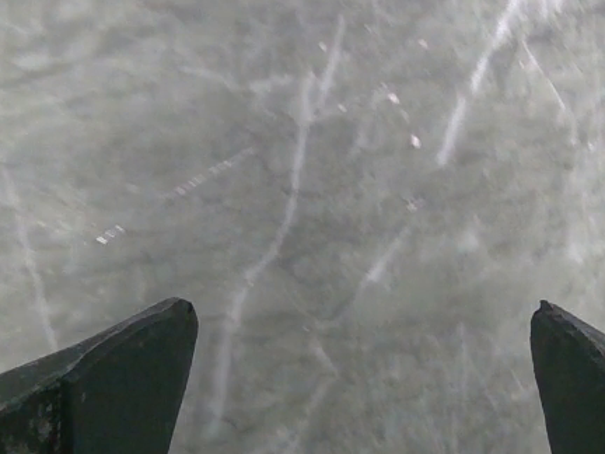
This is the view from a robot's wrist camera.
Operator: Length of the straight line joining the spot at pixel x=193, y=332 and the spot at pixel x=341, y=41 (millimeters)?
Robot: 104
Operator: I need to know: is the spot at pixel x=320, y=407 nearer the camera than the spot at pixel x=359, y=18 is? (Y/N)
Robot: Y
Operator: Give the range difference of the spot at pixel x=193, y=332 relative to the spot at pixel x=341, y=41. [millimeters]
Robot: -43
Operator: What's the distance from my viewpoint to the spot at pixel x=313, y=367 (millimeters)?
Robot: 174
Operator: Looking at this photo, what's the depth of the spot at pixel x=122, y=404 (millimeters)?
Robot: 114
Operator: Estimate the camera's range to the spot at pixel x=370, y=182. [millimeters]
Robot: 187
